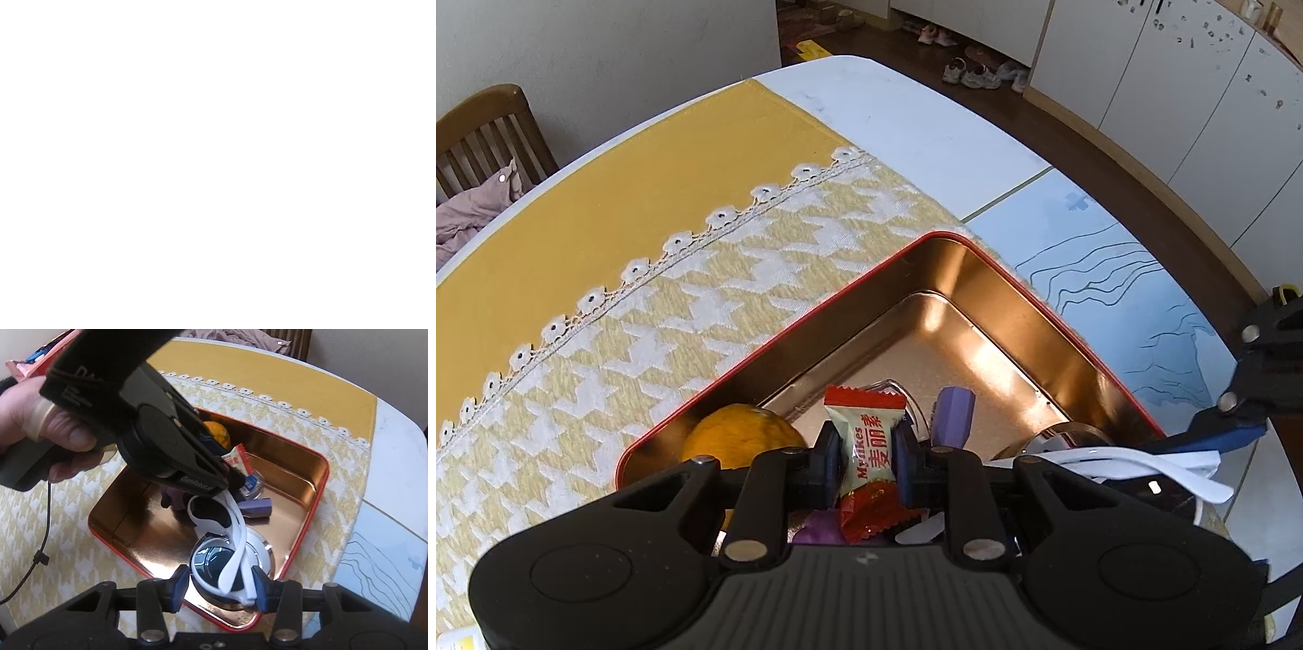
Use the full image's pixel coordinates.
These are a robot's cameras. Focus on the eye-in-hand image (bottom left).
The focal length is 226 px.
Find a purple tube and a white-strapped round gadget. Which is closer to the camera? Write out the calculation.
Purple tube: pixel (256, 507), depth ≈ 22.4 cm
White-strapped round gadget: pixel (213, 562), depth ≈ 16.2 cm
Compare the depths: 16.2 < 22.4
Answer: white-strapped round gadget
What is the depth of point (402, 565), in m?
0.210
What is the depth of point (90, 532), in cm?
26.2
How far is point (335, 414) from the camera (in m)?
0.311
